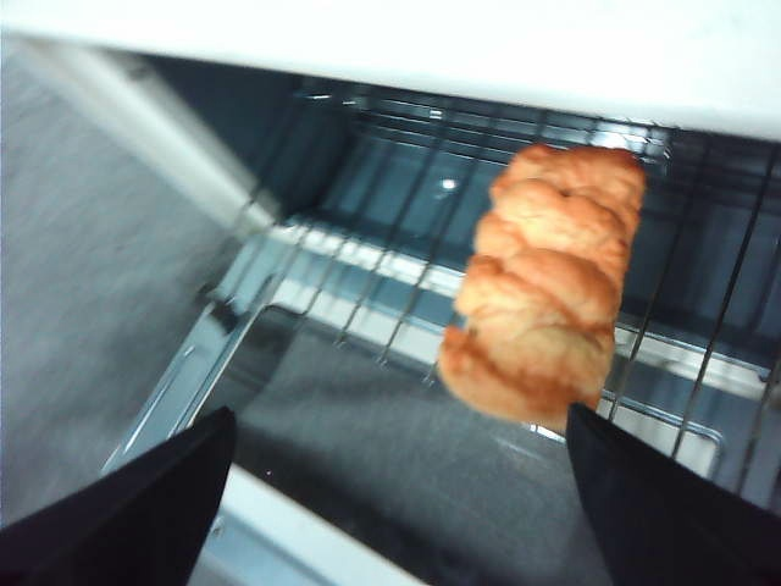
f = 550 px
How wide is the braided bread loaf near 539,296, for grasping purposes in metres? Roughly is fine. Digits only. 0.05
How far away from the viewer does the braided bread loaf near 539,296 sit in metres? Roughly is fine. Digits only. 0.18
